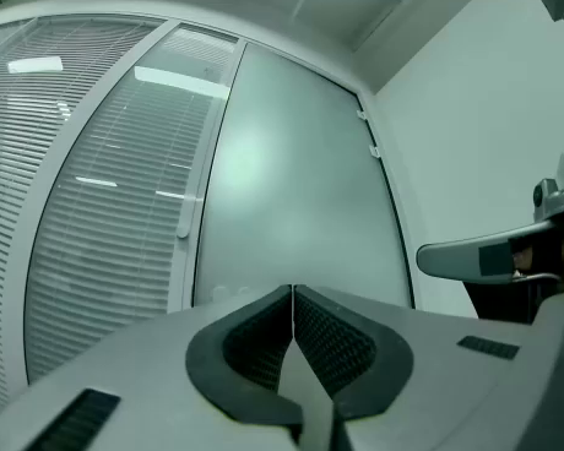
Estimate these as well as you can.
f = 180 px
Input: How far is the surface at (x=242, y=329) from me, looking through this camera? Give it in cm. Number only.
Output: 7.2
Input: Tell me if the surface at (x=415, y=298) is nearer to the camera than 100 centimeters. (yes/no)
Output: yes
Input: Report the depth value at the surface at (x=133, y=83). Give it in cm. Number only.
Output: 43.4
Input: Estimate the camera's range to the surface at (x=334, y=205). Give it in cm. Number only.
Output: 65.6
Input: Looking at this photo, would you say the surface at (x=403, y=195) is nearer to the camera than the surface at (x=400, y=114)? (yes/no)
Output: yes
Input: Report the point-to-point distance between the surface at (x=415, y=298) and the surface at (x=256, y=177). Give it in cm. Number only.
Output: 81.6
